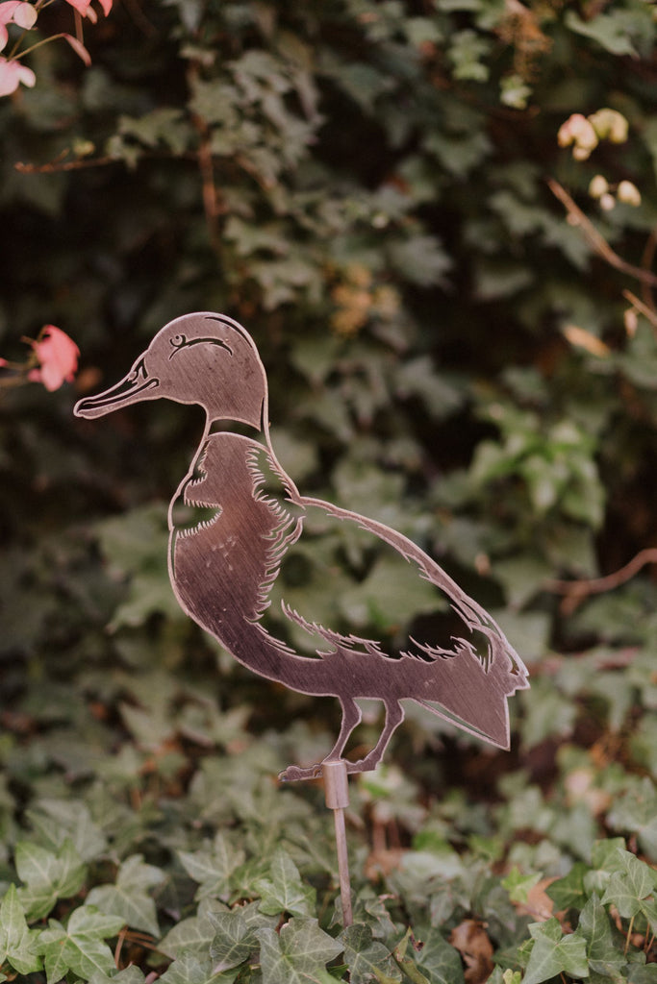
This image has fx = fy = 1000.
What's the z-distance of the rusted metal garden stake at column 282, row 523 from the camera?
63.6 cm
